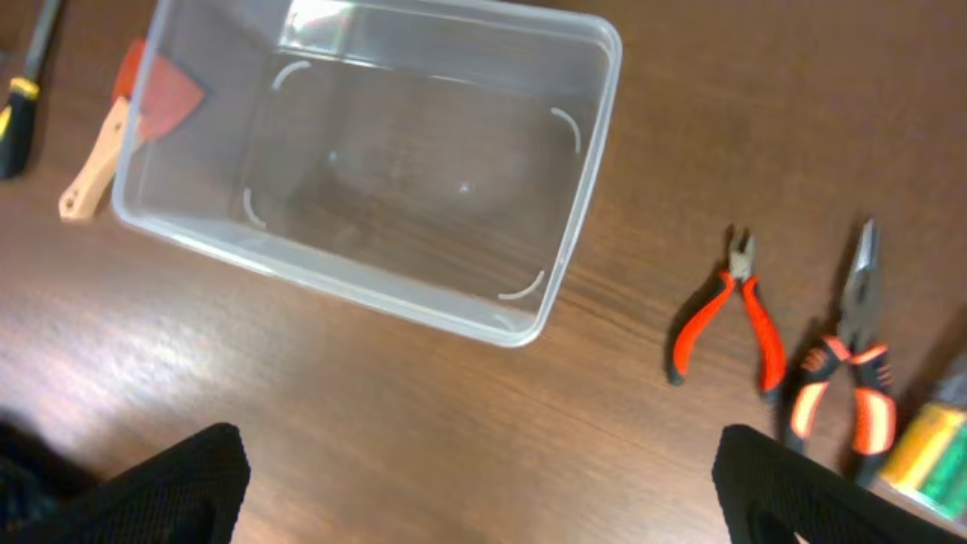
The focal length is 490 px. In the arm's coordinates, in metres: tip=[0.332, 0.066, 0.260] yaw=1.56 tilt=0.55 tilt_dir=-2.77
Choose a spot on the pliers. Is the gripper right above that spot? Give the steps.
Pliers: pixel (851, 348)
Where the gripper would land: (564, 346)
Error right in the image ≈ 0.179 m
Error up in the image ≈ 0.004 m
Image right, in the arm's axes = (cos(yaw), sin(yaw)) = (cos(1.56), sin(1.56)) = (0.011, 1.000)
Image up, in the arm's axes = (-sin(yaw), cos(yaw)) = (-1.000, 0.011)
Move = error right × image right + error up × image up = 0.179 × (0.011, 1.000) + 0.004 × (-1.000, 0.011) = (-0.002, 0.179) m
New position = tip + move = (0.332, 0.066) + (-0.002, 0.179) = (0.330, 0.245) m
Length of the move = √((-0.002)² + 0.179²) = 0.179 m
Lined up (within 0.02 m)? 0.179 ≥ 0.02, so no
